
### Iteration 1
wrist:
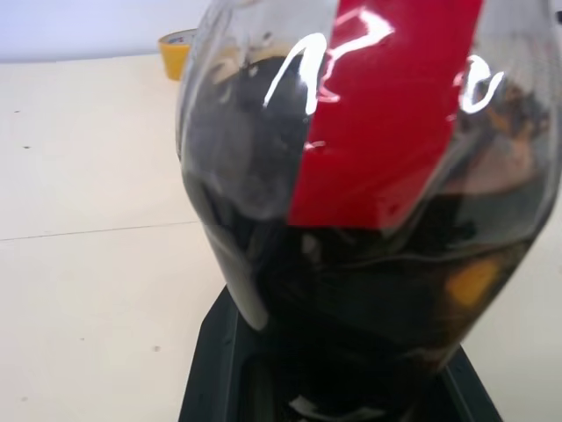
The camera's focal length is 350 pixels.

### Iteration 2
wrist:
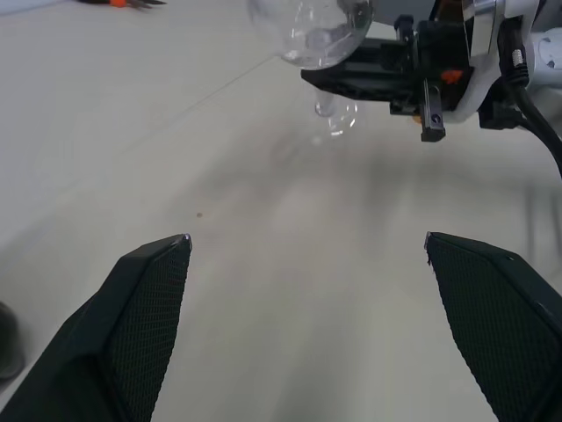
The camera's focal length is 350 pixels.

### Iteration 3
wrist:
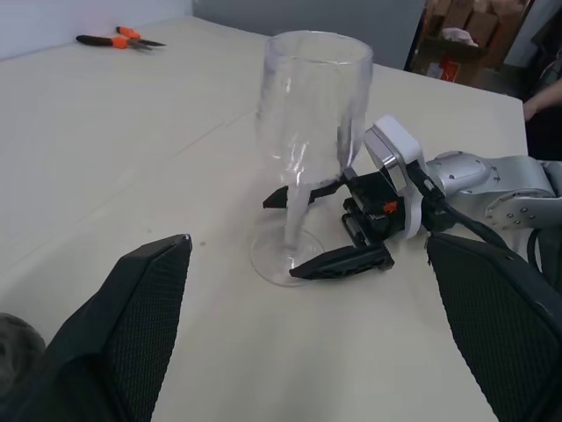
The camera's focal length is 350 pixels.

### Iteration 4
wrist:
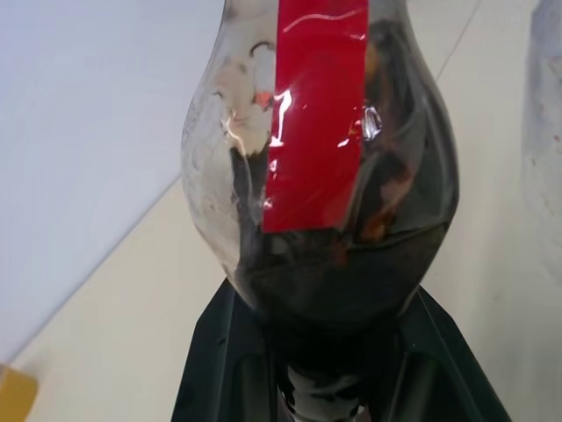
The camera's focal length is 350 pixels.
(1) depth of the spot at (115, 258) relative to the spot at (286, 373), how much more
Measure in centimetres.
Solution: 44 cm
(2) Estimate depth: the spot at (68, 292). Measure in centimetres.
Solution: 49 cm
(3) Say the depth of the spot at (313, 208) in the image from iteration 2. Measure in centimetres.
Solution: 29 cm
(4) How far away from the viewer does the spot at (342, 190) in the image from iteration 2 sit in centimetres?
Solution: 31 cm
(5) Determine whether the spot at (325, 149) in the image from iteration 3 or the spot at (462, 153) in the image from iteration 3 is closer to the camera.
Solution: the spot at (325, 149) in the image from iteration 3
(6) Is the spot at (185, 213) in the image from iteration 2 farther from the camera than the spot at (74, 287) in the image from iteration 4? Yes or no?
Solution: no
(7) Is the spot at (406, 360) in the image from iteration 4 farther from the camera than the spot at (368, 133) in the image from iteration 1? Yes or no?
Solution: no
